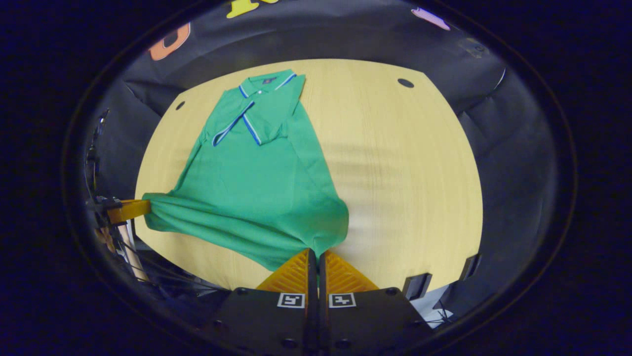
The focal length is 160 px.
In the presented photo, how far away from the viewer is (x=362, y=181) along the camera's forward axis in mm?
257

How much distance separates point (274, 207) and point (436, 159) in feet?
1.085

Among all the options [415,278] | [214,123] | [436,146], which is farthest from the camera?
[214,123]

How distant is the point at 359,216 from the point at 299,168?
13.6cm

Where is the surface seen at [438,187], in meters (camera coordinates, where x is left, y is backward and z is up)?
(-0.232, -0.237, -0.011)

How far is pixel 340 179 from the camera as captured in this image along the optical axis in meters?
0.262

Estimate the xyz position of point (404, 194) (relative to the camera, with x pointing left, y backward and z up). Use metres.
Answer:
(-0.150, -0.243, -0.023)

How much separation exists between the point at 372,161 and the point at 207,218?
32.9 centimetres

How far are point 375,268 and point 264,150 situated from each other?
31.4 cm

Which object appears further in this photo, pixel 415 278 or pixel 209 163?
pixel 209 163

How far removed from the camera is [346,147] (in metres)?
0.278

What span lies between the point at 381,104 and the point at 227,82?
1.761 ft

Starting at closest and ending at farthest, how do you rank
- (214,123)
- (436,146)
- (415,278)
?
(415,278), (436,146), (214,123)

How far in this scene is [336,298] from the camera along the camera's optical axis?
63 mm

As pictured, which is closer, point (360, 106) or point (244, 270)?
point (244, 270)

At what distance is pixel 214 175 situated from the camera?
0.931ft

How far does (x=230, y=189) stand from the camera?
0.890 ft

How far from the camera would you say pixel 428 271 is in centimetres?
19.3

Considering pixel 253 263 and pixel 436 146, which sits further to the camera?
pixel 436 146

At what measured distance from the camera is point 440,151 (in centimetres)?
25.9

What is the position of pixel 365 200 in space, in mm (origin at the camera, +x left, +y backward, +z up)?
(-79, -247, -34)

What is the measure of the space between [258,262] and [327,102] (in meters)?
0.394

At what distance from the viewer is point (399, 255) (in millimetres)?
213
